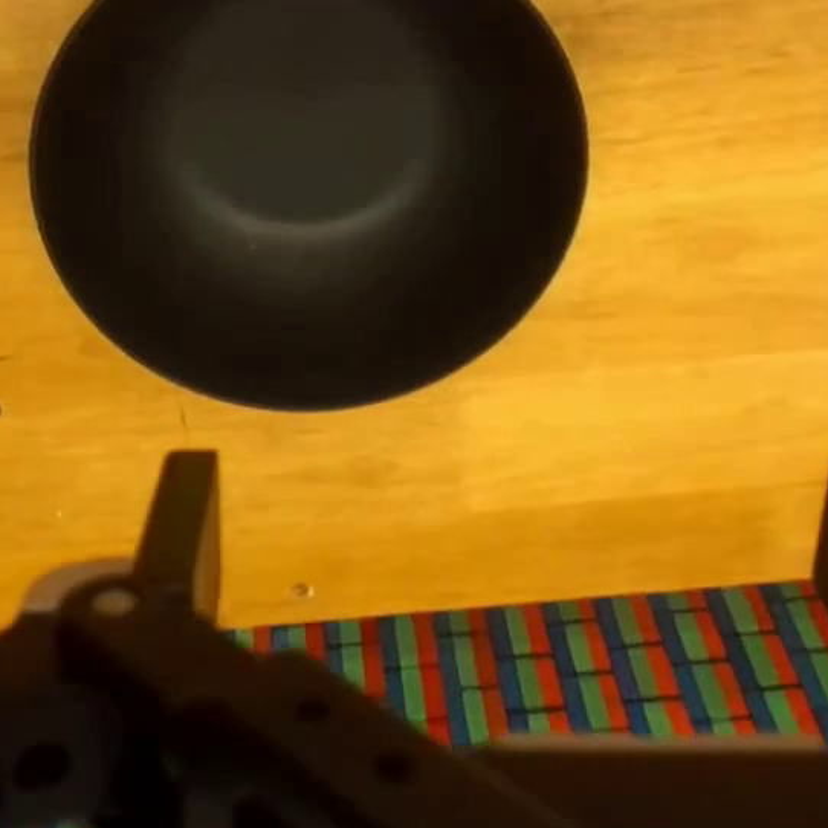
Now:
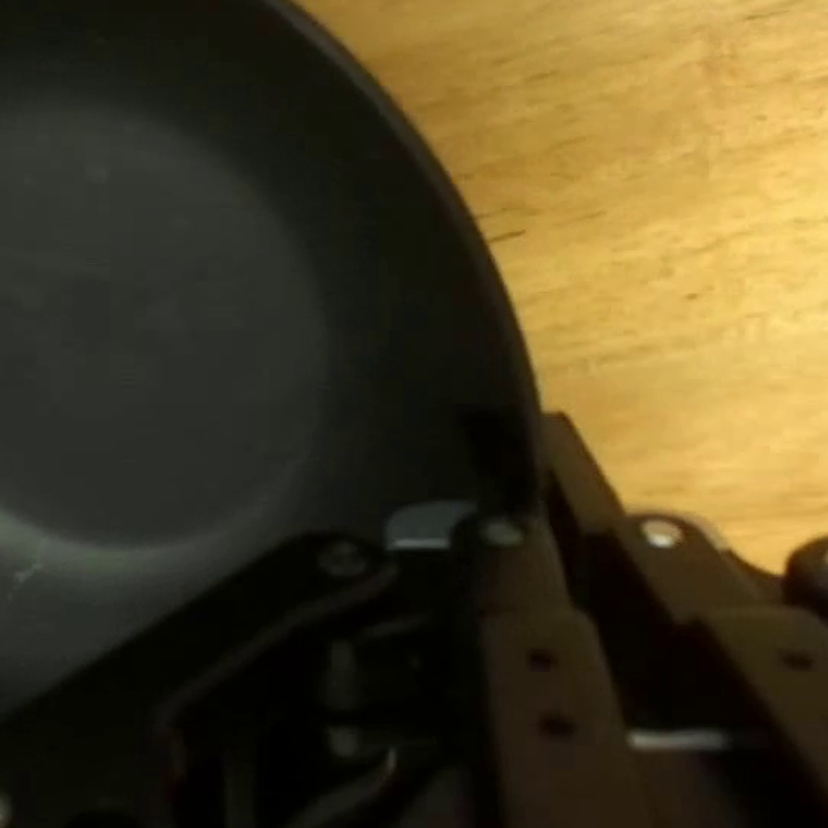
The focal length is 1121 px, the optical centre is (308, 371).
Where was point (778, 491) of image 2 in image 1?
[574, 301]
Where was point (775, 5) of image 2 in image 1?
[616, 9]
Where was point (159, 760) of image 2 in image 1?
on the gripper
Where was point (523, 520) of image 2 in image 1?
on the gripper
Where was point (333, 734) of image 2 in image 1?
on the gripper
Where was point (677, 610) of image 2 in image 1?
on the gripper
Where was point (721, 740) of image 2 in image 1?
on the gripper
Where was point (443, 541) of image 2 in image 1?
on the gripper
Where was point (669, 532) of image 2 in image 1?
on the gripper
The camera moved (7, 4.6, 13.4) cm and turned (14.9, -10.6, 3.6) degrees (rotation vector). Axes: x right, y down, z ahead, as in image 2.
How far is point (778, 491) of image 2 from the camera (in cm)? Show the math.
Same point in image 1: (574, 301)
Lens distortion: small
Without the rotation = (574, 301) rotated by (-14.9, 10.6, -3.6) degrees = (818, 576)
Disparity in y = 576 - 491 = 85 px
Pixels from centre = 576 - 371 = 205 px
Depth = (focal length * move down - pixels from centre * move ahead) / disparity = (1121 * 4.6 - 205 * 13.4) / 85 = (5156.6 - 2747) / 85 = 2409.6 / 85 = 28.3 cm
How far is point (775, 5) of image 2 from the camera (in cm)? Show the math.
Same point in image 1: (616, 9)
Lens distortion: small
Without the rotation = (616, 9) rotated by (-14.9, 10.6, -3.6) degrees = (816, 274)
Disparity in y = 274 - 5 = 269 px
Pixels from centre = 274 - 371 = -97 px
Depth = (focal length * move down - pixels from centre * move ahead) / disparity = (1121 * 4.6 - (-97) * 13.4) / 269 = (5156.6 - (-1299.8)) / 269 = 6456.4 / 269 = 24.0 cm
